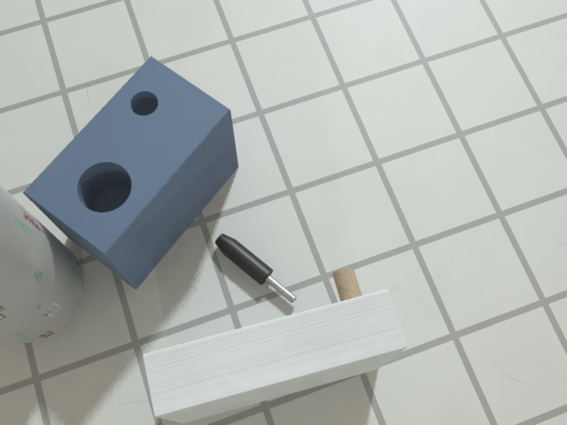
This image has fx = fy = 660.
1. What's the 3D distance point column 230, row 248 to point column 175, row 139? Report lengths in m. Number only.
0.068
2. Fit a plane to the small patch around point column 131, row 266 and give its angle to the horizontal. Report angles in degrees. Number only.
90
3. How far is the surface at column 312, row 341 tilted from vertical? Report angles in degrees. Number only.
90
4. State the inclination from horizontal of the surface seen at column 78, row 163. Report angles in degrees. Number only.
0
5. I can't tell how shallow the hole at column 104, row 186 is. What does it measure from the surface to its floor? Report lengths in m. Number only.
0.026
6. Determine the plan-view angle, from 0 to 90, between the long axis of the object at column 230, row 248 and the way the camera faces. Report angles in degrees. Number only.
52
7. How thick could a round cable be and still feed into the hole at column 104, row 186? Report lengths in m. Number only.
0.023
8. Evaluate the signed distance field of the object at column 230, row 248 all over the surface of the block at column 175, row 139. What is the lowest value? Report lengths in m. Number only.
0.018
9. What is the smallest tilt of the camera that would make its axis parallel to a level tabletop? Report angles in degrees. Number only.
71
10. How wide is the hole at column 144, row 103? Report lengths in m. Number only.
0.012
